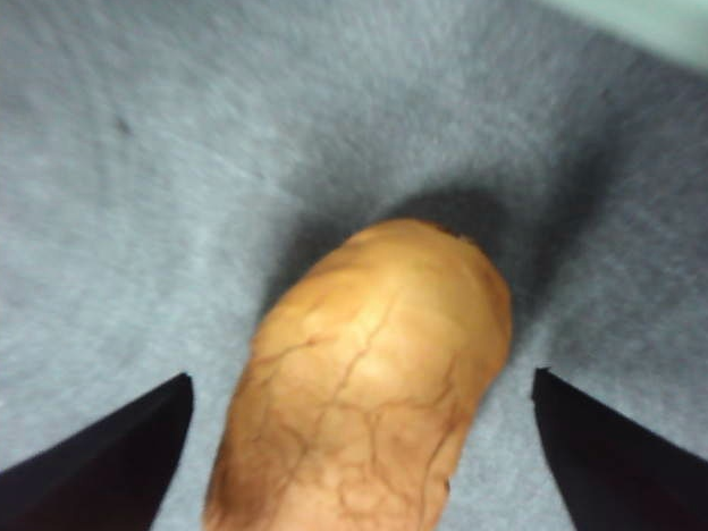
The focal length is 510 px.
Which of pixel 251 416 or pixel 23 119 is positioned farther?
pixel 23 119

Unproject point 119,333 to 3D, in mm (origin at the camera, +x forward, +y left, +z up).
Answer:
(148, 67, -19)

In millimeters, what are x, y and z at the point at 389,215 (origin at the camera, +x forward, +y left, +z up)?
(128, -9, 13)

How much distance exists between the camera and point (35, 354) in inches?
6.09

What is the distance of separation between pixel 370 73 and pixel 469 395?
0.256ft

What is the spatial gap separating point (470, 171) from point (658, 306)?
0.06 meters

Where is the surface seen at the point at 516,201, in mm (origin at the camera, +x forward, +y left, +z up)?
(122, -39, 15)

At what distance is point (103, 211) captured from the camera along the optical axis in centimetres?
14.2

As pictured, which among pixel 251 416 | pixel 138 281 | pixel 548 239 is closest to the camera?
pixel 251 416

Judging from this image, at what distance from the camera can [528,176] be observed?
121mm

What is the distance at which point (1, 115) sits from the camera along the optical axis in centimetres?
14.1

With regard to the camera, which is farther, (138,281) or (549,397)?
(138,281)

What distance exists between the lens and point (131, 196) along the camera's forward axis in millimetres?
139

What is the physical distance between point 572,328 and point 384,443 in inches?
2.46

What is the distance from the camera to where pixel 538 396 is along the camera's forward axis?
11.6 centimetres

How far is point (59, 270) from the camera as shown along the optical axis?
5.81 inches

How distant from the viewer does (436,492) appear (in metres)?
0.09

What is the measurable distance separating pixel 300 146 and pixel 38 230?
0.08 m

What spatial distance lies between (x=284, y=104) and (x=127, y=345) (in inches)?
3.22

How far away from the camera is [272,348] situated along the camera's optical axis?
0.316 feet

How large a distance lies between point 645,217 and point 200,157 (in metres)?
0.11

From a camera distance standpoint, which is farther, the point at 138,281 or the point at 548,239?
the point at 138,281

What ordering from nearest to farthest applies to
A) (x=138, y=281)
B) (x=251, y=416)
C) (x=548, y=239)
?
(x=251, y=416)
(x=548, y=239)
(x=138, y=281)
